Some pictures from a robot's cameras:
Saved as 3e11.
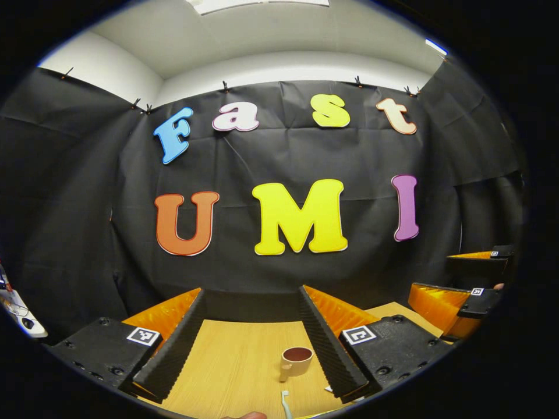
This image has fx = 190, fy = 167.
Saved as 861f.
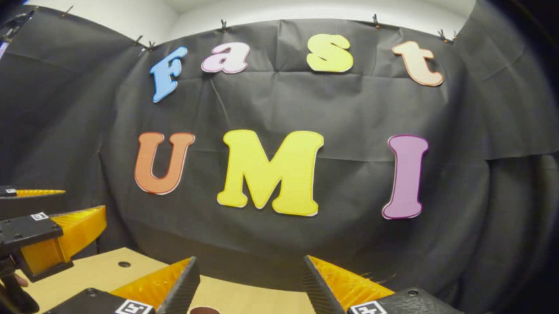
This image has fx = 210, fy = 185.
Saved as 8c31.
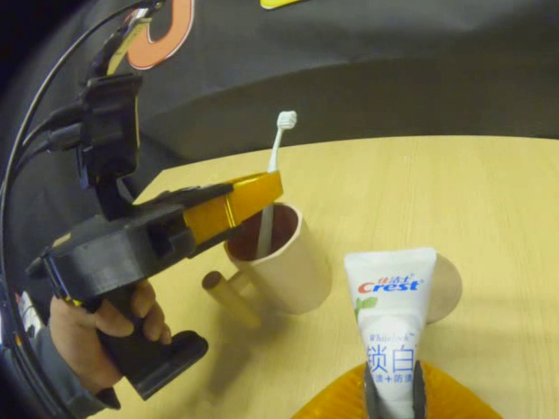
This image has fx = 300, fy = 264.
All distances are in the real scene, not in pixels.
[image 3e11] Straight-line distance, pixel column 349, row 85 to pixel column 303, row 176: 74.5 cm.
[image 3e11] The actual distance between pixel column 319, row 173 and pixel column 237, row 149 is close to 34.1 cm.
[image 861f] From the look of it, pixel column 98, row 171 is 75.5 cm from the camera.
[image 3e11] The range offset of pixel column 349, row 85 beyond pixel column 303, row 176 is 10.4 cm.
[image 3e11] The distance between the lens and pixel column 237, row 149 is 70.1 cm.
